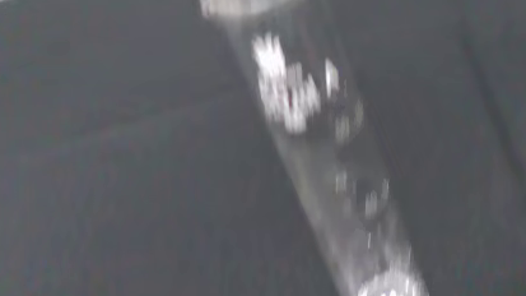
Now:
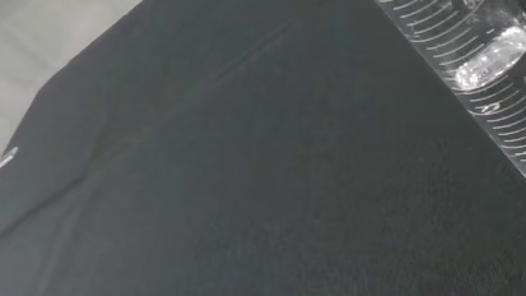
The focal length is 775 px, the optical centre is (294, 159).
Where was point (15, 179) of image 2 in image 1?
out of view
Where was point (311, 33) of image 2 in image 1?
[176, 129]
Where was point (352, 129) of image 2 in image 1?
[209, 250]
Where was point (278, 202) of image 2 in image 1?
out of view
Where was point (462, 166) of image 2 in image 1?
out of view
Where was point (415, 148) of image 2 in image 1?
[269, 292]
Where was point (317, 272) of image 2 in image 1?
out of view
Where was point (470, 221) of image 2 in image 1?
out of view
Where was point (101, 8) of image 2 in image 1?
out of view
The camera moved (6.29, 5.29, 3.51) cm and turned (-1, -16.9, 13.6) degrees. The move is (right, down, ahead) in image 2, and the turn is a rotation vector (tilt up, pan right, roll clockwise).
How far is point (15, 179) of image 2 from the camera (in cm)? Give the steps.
Same point in image 1: out of view, so can't triangulate
Depth ≈ 78.3 cm
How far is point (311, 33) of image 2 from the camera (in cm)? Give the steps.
Same point in image 1: (176, 129)
Lens distortion: small
With the camera's turn undone = (176, 129) rotated by (1, 16.9, -13.6) degrees = (399, 117)
Parallax in x = 399 − 311 = 88 px
Pixels from centre = 399 − 294 = 105 px
Depth = (focal length × move right − pixels from centre × move ahead) / parallax = (775 × 6.29 − 105 × 3.51) / 88 = (4874.75 − 368.55) / 88 = 4506.2 / 88 = 51.2 cm
